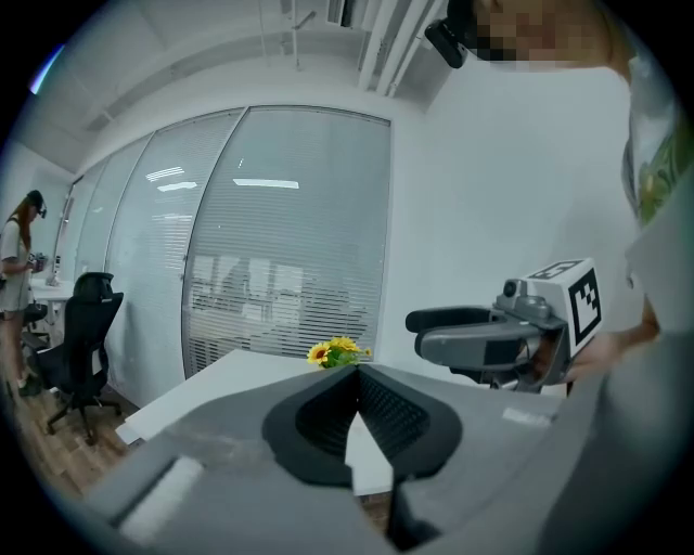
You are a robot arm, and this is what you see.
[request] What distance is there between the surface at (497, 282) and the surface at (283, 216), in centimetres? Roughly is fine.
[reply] 95
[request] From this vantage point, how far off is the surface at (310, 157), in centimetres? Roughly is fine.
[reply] 80
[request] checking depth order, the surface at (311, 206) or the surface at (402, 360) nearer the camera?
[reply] surface at (402, 360)
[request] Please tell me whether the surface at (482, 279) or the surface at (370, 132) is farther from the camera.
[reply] surface at (370, 132)
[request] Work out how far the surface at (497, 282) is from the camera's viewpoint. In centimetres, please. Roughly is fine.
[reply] 44
